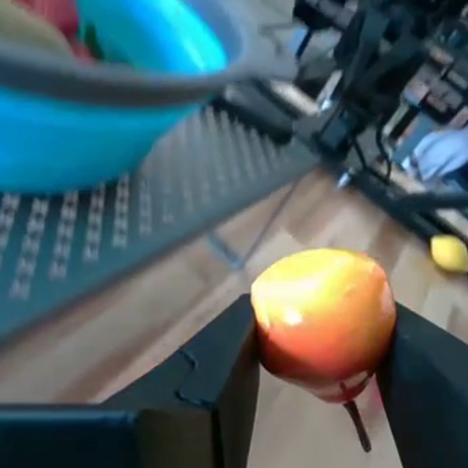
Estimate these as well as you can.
How broad is the small orange fruit at (x=322, y=296)? Around 28 mm
